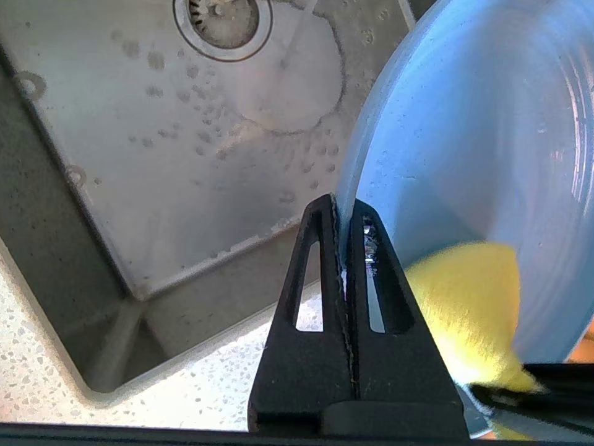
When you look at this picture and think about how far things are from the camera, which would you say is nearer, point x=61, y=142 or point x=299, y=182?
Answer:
point x=61, y=142
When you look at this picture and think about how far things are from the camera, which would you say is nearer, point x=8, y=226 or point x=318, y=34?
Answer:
point x=8, y=226
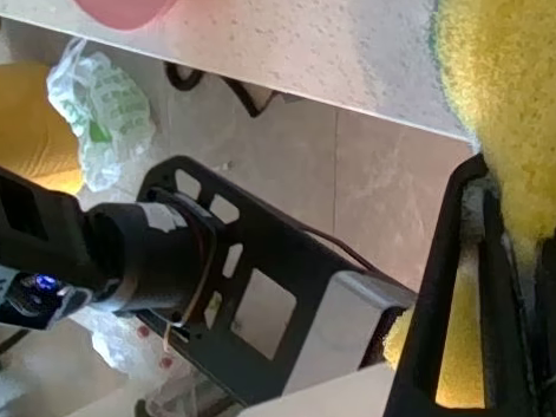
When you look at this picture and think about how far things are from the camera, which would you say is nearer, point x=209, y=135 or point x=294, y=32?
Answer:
point x=294, y=32
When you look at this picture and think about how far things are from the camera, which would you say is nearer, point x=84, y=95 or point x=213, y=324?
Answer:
point x=213, y=324
